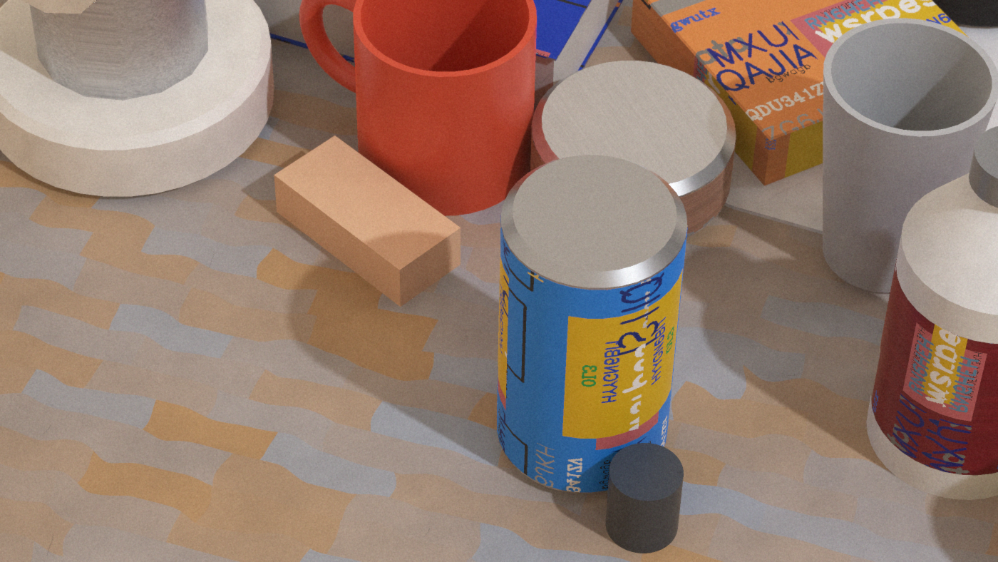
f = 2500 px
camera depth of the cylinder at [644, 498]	91.0 cm
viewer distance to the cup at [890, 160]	95.7 cm
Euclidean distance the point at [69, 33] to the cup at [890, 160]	33.7 cm
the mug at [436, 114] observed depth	100.9 cm
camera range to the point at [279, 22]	112.0 cm
